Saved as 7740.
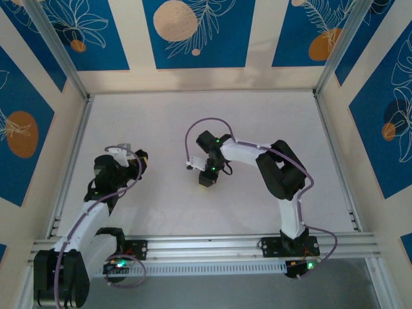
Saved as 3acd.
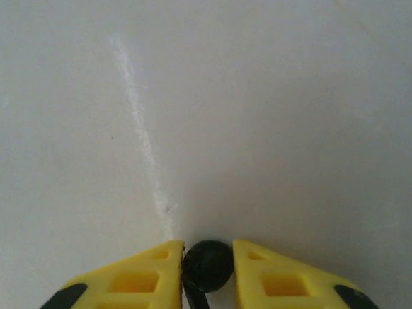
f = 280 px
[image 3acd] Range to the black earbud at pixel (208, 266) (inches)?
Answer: 3.3 in
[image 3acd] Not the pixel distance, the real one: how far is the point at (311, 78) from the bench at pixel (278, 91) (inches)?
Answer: 0.4 in
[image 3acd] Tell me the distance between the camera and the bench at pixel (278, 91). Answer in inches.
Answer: 3.2 in
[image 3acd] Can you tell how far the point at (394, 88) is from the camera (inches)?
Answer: 2.9 in
